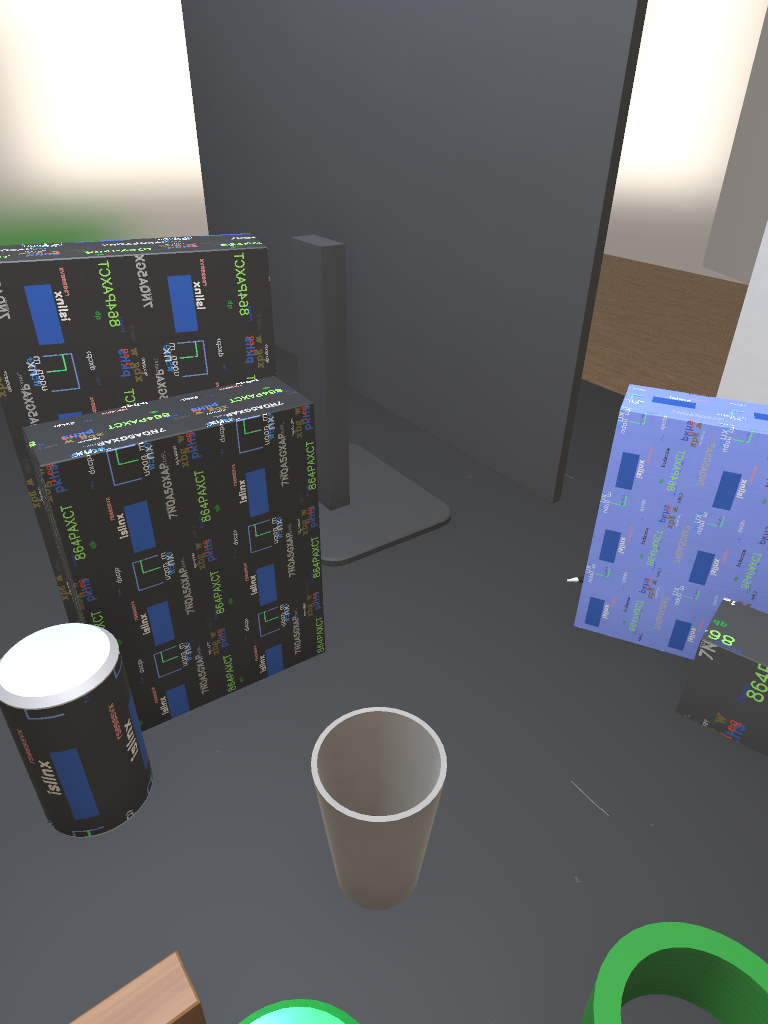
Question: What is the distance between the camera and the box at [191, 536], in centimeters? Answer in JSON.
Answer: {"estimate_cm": 42.9}

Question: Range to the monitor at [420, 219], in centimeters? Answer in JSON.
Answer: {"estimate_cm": 50.1}

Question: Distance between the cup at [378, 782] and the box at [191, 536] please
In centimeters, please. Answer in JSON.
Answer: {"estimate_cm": 19.2}

